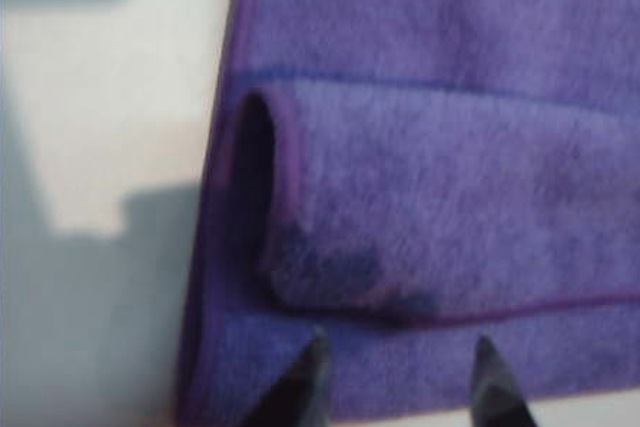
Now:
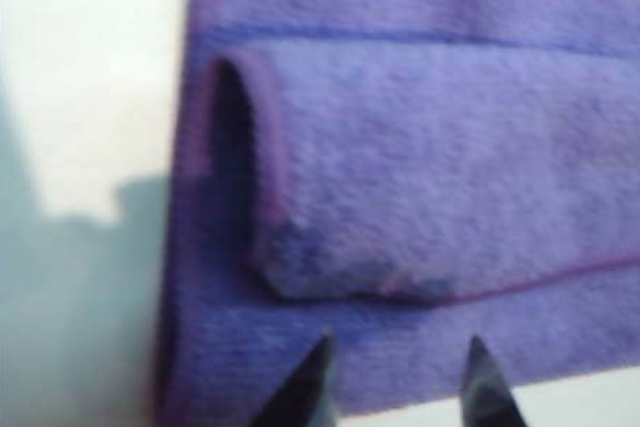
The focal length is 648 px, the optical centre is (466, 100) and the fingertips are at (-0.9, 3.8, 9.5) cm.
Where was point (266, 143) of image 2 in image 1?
[282, 155]
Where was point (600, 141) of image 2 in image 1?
[578, 186]
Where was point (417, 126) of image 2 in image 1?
[413, 155]
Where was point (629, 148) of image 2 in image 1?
[605, 195]
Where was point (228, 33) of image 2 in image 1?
[256, 78]
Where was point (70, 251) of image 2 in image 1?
[105, 259]
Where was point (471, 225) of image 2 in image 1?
[456, 248]
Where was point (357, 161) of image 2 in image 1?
[359, 179]
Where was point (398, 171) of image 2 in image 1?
[394, 191]
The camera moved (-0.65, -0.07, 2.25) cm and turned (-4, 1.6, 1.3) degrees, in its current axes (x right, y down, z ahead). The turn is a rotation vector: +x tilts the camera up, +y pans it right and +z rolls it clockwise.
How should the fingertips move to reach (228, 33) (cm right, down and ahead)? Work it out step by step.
In image 1: (256, 78)
Lens distortion: small
With the camera's turn undone = (256, 78) rotated by (4, -1.6, -1.3) degrees = (234, 37)
Disparity in x = 234 - 228 = 6 px, too small to triangulate
Depth ≈ 13.4 cm
Right of the camera = (x - centre x) × depth / focal length = (228 - 466) × 13.4 / 648 = -4.9 cm
Down from the camera = (y - centre y) × depth / focal length = (33 - 100) × 13.4 / 648 = -1.4 cm
Offset = (right, down, depth) - fingertips = (-4.9, -1.4, 13.4) - (-0.9, 3.8, 9.5) = (-4.0, -5.2, 3.9) cm
Would the fingertips close on that exact spot? no
